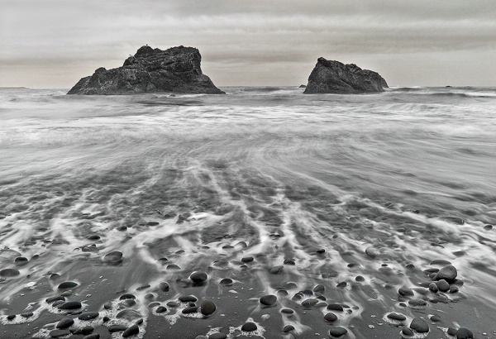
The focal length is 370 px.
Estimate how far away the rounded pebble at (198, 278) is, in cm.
341.3
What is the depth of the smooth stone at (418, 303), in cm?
297.9
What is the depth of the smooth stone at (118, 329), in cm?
267.0
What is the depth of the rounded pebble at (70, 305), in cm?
291.6
